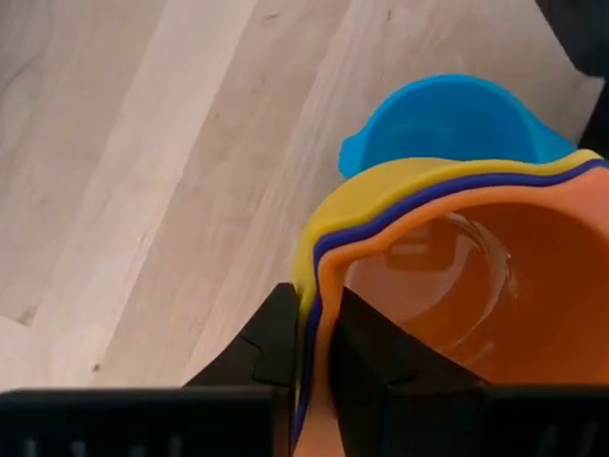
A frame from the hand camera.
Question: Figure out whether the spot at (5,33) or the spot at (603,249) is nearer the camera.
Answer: the spot at (603,249)

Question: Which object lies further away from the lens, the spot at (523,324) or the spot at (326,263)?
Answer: the spot at (523,324)

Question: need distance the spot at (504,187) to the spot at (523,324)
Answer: 5.3 centimeters

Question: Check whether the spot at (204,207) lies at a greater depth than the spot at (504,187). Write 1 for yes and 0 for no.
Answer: 1

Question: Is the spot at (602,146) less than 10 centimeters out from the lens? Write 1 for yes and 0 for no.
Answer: 0

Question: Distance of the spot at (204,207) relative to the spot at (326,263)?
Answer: 16.4 centimeters

